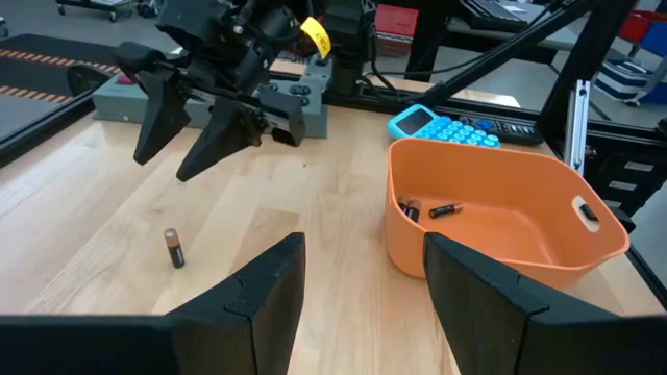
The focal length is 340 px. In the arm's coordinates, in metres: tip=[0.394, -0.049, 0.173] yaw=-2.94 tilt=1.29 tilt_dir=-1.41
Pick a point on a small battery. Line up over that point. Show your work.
Small battery: at (170, 233)
Spot straight below the gripper: below the image
Offset right in the image ≈ -0.137 m
Offset up in the image ≈ 0.131 m
Image right, in the arm's axes = (cos(yaw), sin(yaw)) = (cos(-2.94), sin(-2.94)) = (-0.980, -0.200)
Image up, in the arm's axes = (-sin(yaw), cos(yaw)) = (0.200, -0.980)
Move = offset right × image right + offset up × image up = -0.137 × (-0.980, -0.200) + 0.131 × (0.200, -0.980) = (0.160, -0.101) m
Target = tip + move = (0.394, -0.049) + (0.160, -0.101) = (0.554, -0.150) m
Distance to move = √(0.160² + (-0.101)²) = 0.189 m
Already lined up (within 0.02 m)? 0.189 ≥ 0.02, so no
